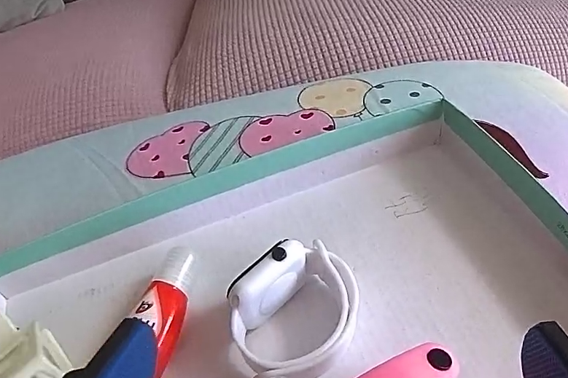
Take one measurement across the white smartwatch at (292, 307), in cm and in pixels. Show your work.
Physical size ≈ 5.1 cm
Opposite edges: (266, 252), (324, 371)
Size in pixels = √((324 − 266)² + (371 − 252)²) = 132 px
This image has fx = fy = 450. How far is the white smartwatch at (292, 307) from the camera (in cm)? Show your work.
Distance = focal length × physical size / size in pixels = 450 × 5.1 / 132 = 17.4 cm
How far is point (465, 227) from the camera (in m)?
0.22
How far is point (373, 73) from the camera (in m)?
0.35
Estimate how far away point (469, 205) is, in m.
0.23
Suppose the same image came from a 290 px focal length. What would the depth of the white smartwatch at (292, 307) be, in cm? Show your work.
Distance = focal length × physical size / size in pixels = 290 × 5.1 / 132 = 11.2 cm
